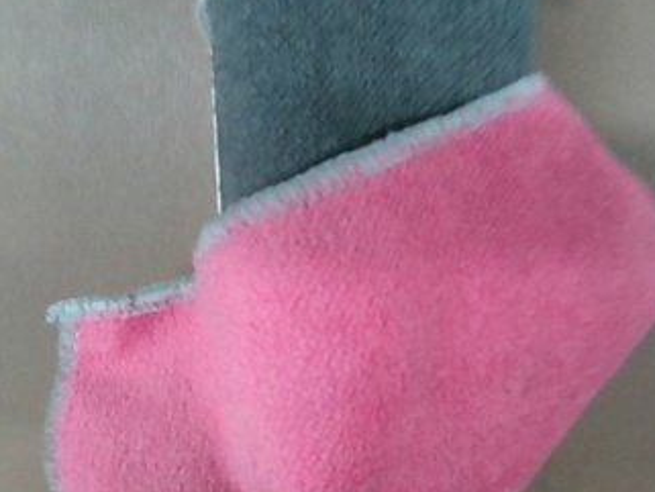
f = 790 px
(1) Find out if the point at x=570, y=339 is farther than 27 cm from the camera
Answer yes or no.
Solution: no
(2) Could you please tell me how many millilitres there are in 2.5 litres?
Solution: 2,500 millilitres
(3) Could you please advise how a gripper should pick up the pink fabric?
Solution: Pinch a raised fold or an edge gently and lift slowly, as the fabric is soft and floppy.
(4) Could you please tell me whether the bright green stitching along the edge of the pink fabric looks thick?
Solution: The stitching along the edge of the pink fabric is actually pale grey, not bright green, and it does look thick.
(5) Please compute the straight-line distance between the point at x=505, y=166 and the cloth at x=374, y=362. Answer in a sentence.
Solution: The vector from the point at x=505, y=166 to the cloth at x=374, y=362 has a length of 5 cm.
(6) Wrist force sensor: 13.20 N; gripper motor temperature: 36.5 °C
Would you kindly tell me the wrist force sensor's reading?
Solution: The wrist force sensor reads 13.20 N.
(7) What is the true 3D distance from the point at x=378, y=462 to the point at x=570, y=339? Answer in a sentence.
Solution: distance from the point at x=378, y=462 to the point at x=570, y=339 is roughly 5 cm
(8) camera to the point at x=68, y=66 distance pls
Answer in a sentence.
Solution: The depth of the point at x=68, y=66 is 28 cm.
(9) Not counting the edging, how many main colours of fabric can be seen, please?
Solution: Two colours
